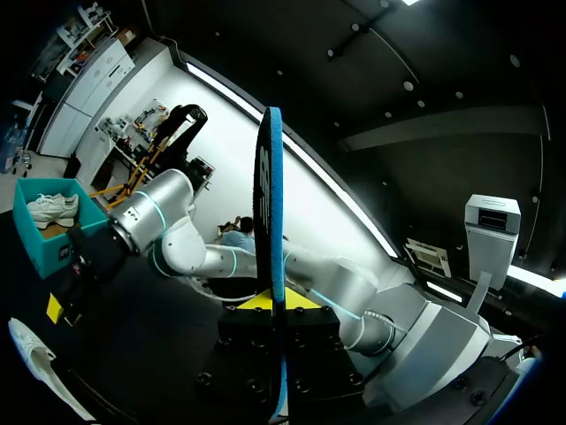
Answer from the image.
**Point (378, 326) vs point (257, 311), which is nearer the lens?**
point (257, 311)

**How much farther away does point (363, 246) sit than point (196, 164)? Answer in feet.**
4.9 ft

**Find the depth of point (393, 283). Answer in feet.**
13.6 ft

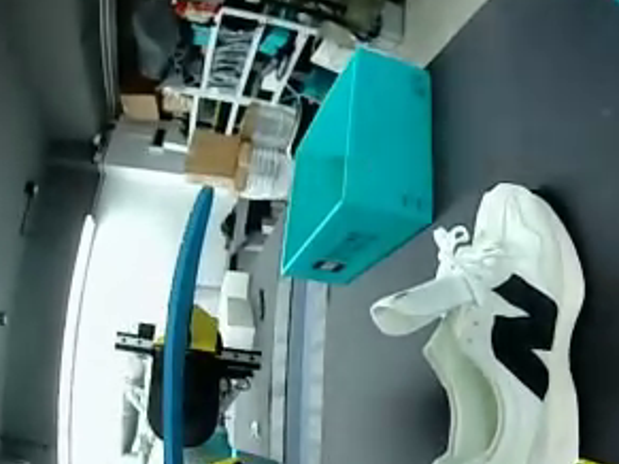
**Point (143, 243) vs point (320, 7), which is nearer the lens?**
point (320, 7)

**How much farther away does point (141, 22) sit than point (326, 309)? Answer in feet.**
6.5 ft

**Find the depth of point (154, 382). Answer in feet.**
1.2 ft

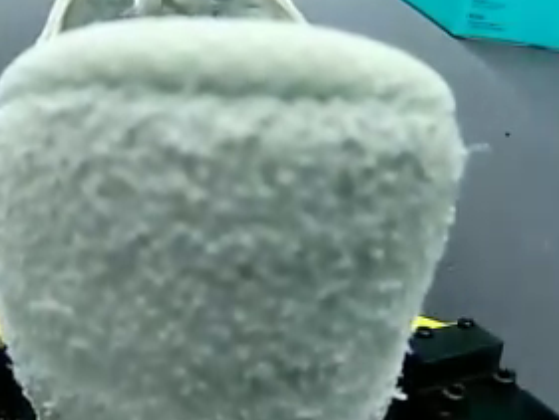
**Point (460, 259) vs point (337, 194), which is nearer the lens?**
point (337, 194)

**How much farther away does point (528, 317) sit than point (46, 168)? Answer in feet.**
0.4 ft

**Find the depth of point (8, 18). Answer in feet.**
1.1 ft

